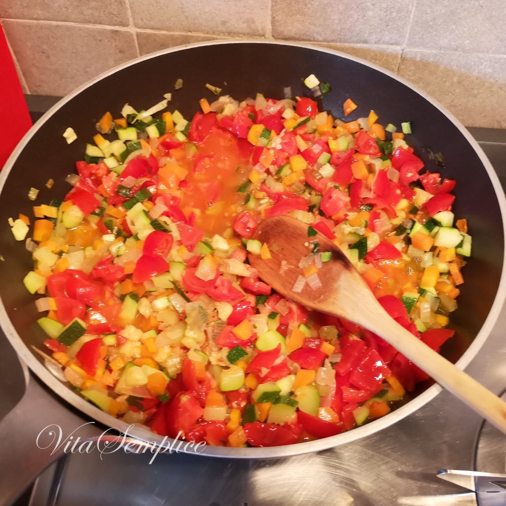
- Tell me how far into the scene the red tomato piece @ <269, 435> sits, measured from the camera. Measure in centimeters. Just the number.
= 35.0
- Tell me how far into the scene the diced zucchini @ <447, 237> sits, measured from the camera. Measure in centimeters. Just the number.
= 39.9
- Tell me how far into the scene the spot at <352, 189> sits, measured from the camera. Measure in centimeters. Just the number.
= 43.4
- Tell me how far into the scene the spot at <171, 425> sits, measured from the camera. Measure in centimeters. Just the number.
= 34.6
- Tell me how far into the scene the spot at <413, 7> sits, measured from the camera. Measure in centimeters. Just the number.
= 40.8
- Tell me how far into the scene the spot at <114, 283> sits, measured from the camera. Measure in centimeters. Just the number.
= 40.2
